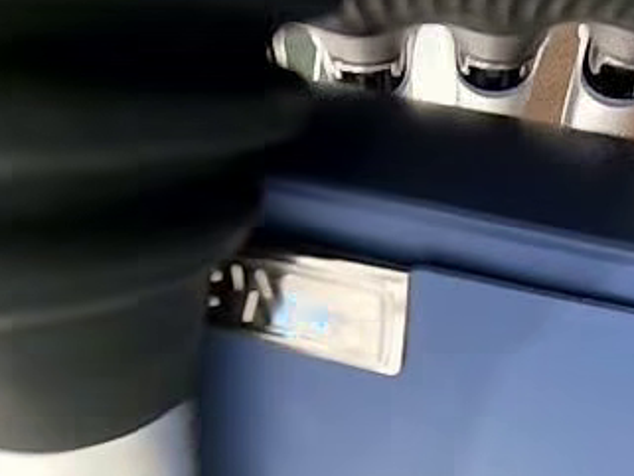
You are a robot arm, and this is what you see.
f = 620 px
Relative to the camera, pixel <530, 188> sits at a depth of 8.2 centimeters.
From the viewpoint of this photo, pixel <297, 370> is 9.2 centimeters away.
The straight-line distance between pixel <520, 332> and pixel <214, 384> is 4.9 centimeters.
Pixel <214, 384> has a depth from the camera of 9.8 centimeters.
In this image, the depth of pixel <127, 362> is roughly 7.6 centimeters.
